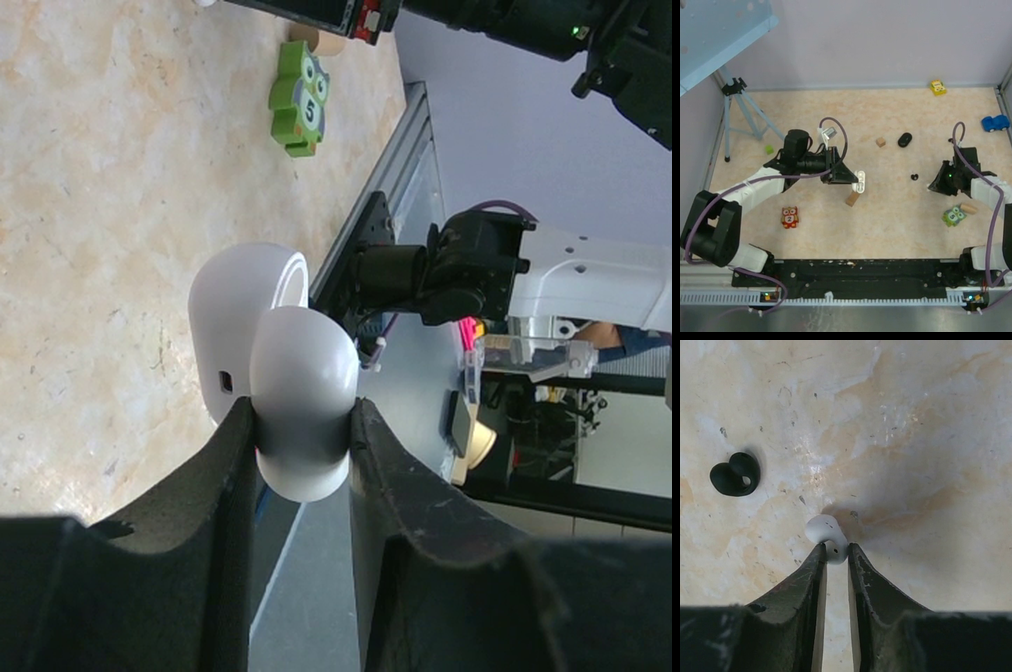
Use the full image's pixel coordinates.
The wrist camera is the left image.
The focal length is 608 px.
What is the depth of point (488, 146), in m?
0.765
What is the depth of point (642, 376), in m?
4.387
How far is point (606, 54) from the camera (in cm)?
31.3
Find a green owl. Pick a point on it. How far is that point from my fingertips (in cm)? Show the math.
Where the fingertips would meet: at (306, 415), depth ≈ 14.9 cm
Green owl: at (303, 95), depth ≈ 42.8 cm
Forward = object depth - fingertip depth = 42.8 - 14.9 = 27.9 cm
Right of the fingertips ≈ -0.3 cm
Down from the fingertips ≈ -18.9 cm
Straight-line distance = √(forward² + right² + down²) = √(27.9² + (-0.3)² + (-18.9)²) = 33.7 cm
